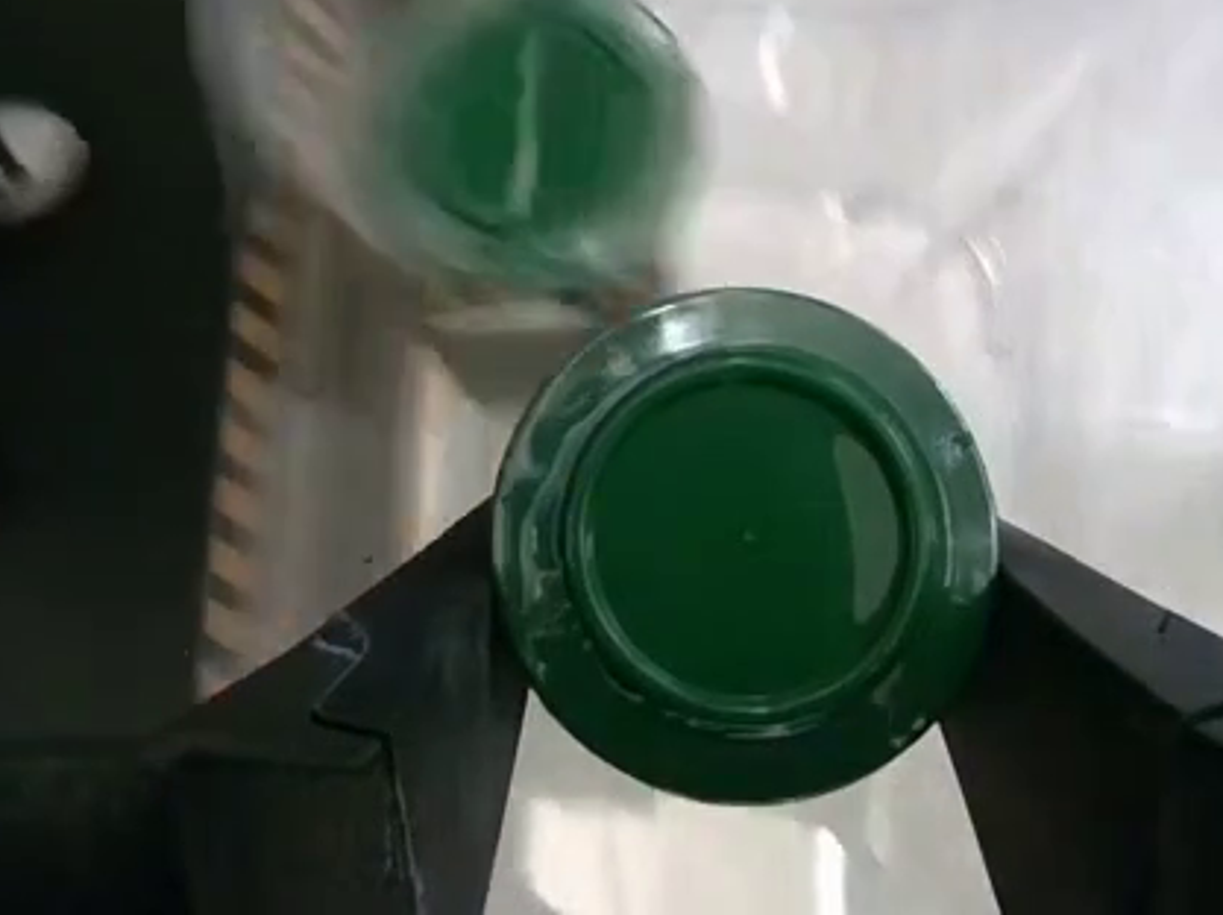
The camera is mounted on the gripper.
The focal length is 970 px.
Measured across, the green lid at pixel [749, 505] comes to 4.4 cm.
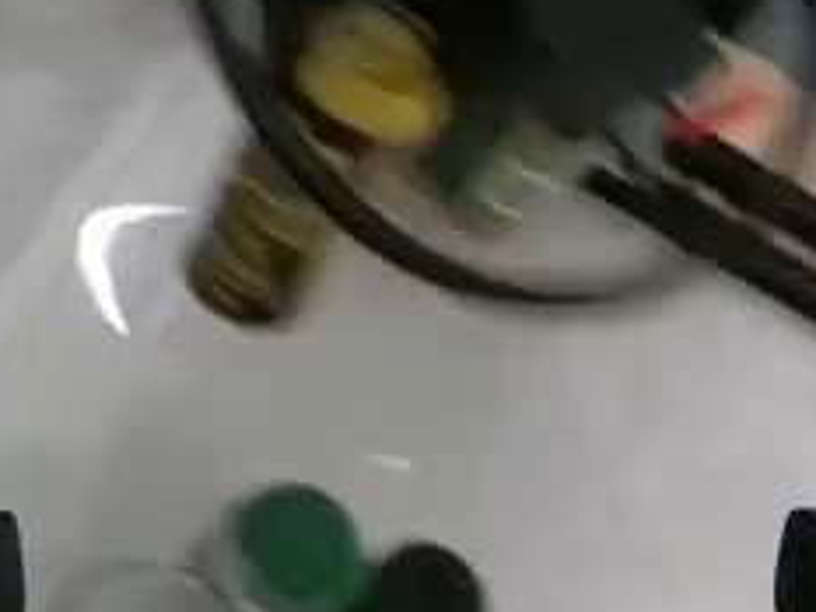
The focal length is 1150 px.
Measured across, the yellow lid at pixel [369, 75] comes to 4.6 cm.
